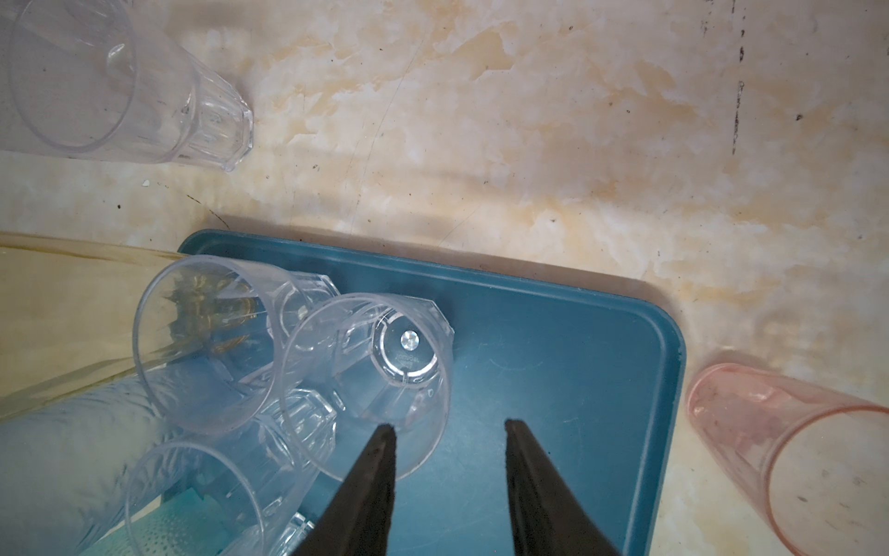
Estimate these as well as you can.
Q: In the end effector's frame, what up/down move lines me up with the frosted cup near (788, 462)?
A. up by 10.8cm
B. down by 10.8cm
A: B
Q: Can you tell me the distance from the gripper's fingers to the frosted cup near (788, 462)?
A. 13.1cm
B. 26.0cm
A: B
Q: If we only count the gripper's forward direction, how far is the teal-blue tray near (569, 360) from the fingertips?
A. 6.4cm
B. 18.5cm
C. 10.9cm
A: C
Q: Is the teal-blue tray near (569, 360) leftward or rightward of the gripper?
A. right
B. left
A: A
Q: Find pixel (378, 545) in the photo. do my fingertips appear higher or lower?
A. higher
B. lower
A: A
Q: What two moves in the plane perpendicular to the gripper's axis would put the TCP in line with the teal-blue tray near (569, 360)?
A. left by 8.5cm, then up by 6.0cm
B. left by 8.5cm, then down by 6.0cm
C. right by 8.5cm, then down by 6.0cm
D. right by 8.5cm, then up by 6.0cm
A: C
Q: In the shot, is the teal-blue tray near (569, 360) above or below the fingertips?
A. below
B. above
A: B
